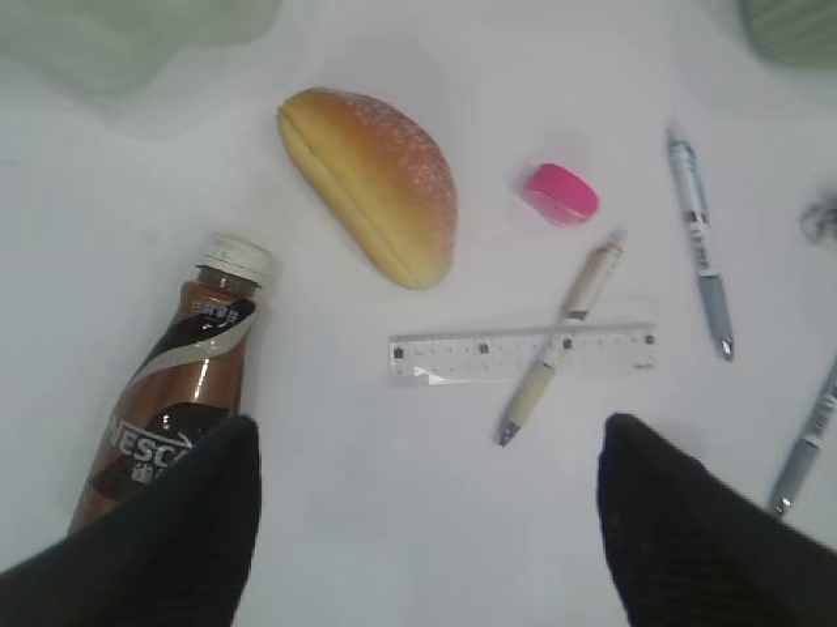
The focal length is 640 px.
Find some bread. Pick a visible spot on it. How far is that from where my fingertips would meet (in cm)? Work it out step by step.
Where the fingertips would meet: at (431, 461), depth ≈ 12.0 cm
Bread: at (370, 162), depth ≈ 30.1 cm
Forward = object depth − fingertip depth = 30.1 − 12.0 = 18.1 cm
Right of the fingertips ≈ -2.5 cm
Down from the fingertips ≈ -9.3 cm
Distance = √(forward² + right² + down²) = √(18.1² + (-2.5)² + (-9.3)²) = 20.5 cm
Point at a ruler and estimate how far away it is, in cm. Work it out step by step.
Location: (580, 349)
Edge pixels: (389, 362), (656, 345)
Size in pixels = √((656 − 389)² + (362 − 345)²) = 268 px
True size ≈ 16.8 cm
Depth = focal length × true size / size in pixels = 640 × 16.8 / 268 = 40.1 cm
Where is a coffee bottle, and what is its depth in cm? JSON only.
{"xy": [185, 391], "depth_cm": 29.3}
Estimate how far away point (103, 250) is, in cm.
33.2
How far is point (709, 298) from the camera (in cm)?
40.1
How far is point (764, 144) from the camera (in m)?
0.41
